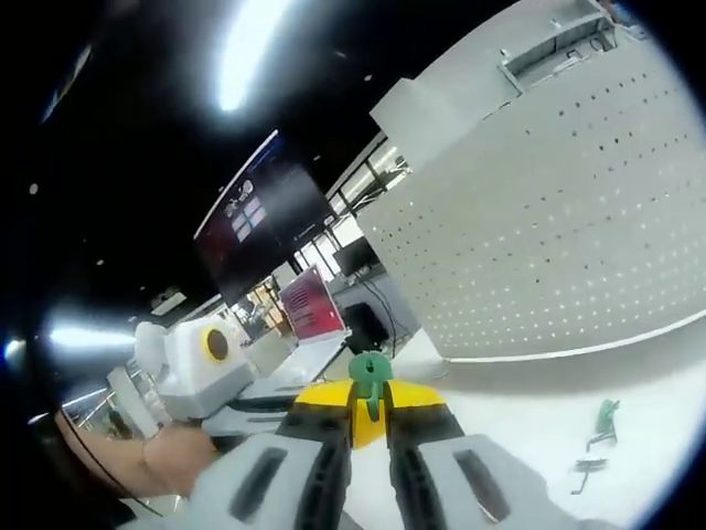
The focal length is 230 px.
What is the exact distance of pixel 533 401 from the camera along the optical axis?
0.791 feet

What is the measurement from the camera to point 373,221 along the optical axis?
42.6 cm

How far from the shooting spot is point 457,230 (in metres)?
0.32

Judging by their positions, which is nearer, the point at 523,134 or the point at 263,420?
the point at 263,420

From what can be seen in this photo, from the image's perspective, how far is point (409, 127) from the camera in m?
2.46

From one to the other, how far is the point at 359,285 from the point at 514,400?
7.827 ft

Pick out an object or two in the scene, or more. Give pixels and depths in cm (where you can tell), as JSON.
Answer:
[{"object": "spare green hook", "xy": [602, 420]}, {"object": "table", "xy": [519, 414], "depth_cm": 24.0}, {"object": "mounting plate", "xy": [552, 243], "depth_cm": 22.5}]

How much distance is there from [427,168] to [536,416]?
15.34 inches

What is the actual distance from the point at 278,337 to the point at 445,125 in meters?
4.09

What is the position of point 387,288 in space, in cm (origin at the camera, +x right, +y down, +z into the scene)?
(21.0, 18.4, 244.2)

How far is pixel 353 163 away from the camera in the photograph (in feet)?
13.30

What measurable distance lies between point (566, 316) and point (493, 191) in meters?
0.21

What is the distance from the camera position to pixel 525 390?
0.27 meters

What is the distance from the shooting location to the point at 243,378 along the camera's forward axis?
14.9cm

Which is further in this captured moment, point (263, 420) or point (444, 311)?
point (444, 311)

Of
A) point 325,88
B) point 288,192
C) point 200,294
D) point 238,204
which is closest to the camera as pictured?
point 288,192

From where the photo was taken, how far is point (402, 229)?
0.39 metres

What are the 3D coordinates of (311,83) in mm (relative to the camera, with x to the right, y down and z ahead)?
(-567, -1895, 1737)
